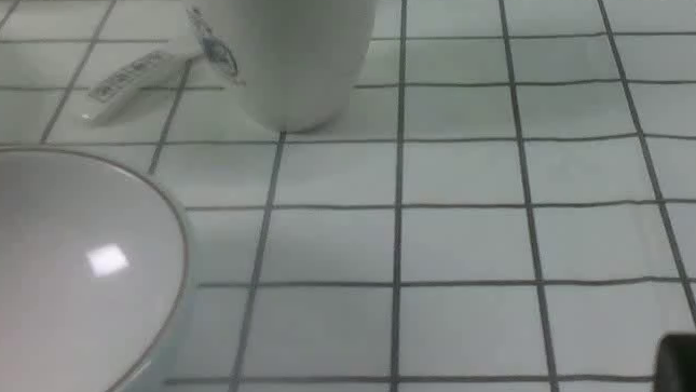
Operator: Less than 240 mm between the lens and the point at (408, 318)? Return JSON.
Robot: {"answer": false}
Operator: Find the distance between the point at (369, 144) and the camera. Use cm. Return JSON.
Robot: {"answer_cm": 39.7}
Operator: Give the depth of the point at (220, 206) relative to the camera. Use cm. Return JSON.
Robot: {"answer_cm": 37.3}
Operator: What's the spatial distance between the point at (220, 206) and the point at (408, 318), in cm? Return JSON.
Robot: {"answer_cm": 9.1}
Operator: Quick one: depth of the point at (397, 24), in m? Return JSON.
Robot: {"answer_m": 0.471}
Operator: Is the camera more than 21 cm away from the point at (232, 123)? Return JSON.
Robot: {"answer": true}
